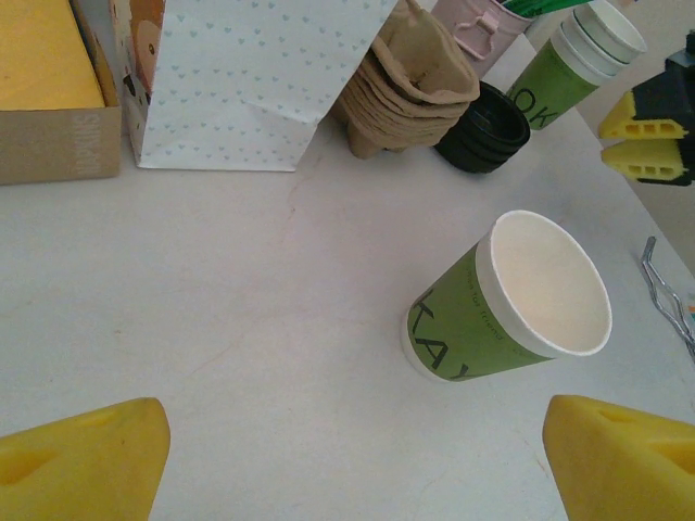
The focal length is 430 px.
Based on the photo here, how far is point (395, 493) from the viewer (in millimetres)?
247

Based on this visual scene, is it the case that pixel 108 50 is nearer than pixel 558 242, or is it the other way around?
pixel 558 242

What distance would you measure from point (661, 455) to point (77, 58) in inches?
13.16

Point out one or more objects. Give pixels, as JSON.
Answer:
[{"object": "cup", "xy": [510, 299]}]

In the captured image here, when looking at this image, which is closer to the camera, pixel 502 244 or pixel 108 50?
pixel 502 244

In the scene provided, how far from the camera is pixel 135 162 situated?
27.4 centimetres

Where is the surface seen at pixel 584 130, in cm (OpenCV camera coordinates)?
(35.8, -19.5, 64.1)

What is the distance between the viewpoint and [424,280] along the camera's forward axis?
0.34 meters

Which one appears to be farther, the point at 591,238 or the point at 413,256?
the point at 591,238

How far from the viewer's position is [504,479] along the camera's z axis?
0.933 feet

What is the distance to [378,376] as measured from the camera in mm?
280

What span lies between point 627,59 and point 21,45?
1.752 feet

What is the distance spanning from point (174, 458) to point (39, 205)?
156 mm

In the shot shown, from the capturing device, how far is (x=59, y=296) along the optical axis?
21.8 centimetres

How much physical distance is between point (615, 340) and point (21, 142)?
0.49 meters

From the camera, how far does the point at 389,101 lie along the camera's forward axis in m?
0.31

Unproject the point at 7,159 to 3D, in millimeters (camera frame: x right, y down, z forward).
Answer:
(-173, -51, 215)

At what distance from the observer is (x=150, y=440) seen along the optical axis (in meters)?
0.09
